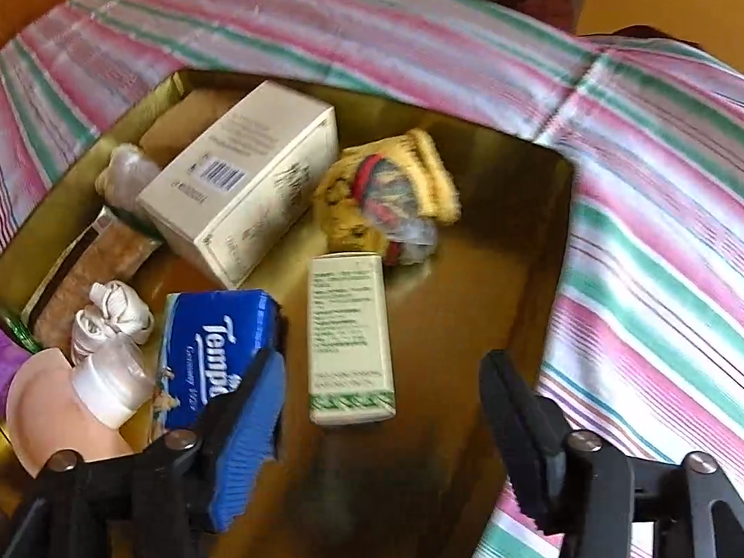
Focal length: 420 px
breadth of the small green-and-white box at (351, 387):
0.031 m.
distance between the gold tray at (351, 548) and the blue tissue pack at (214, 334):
0.110 m.
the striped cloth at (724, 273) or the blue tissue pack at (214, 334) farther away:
The striped cloth.
